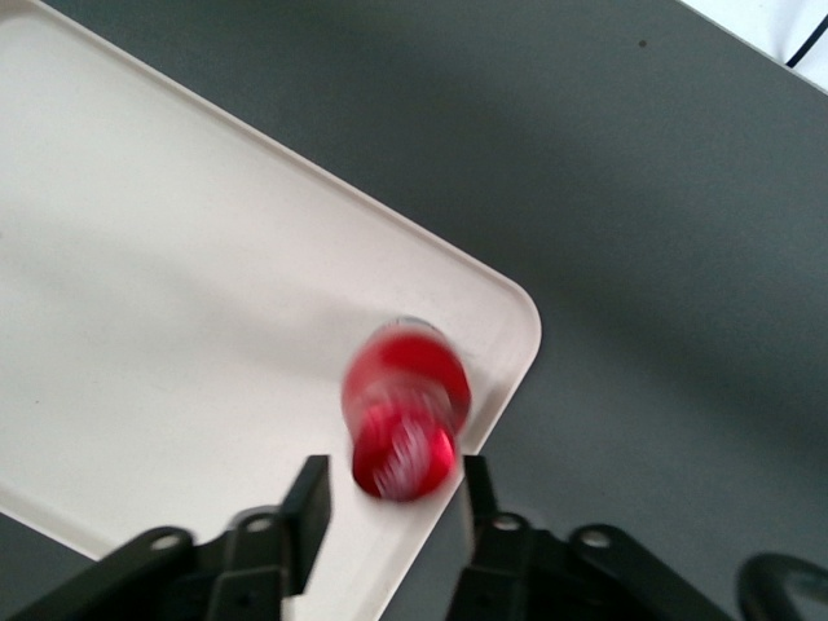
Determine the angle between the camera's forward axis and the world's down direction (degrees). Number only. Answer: 4
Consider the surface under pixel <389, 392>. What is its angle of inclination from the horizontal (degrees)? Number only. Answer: 82
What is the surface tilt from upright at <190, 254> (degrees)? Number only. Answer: 90
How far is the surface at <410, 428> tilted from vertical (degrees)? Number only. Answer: 52
